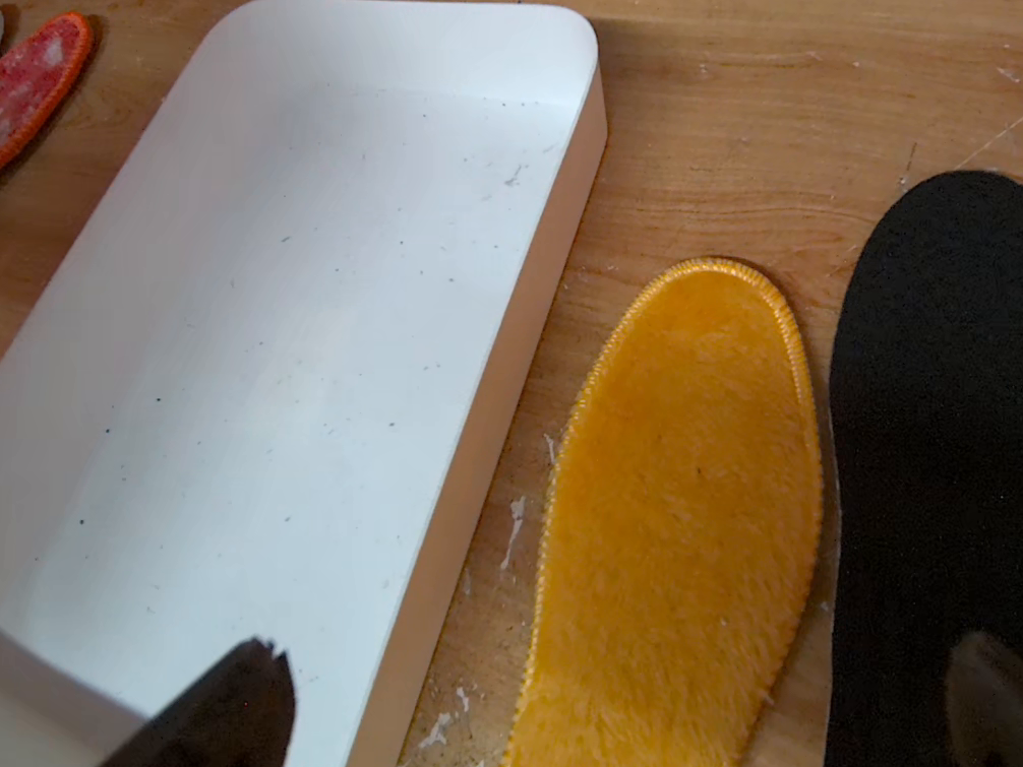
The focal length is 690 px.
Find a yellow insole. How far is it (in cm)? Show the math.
Location: (684, 506)
Endpoints: (539, 571), (794, 633)
Size in the image = sqrt((794 - 539)^2 + (633 - 571)^2) = 262 px
Physical size ≈ 7.4 cm
Distance = focal length * physical size / size in the image = 690 * 7.4 / 262 = 19.5 cm
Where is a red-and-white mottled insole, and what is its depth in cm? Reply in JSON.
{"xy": [0, 112], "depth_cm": 38.1}
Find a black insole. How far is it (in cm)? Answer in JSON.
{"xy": [990, 417], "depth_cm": 19.1}
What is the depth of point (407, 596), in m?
0.181
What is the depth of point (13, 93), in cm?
38.7
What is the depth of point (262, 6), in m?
0.297
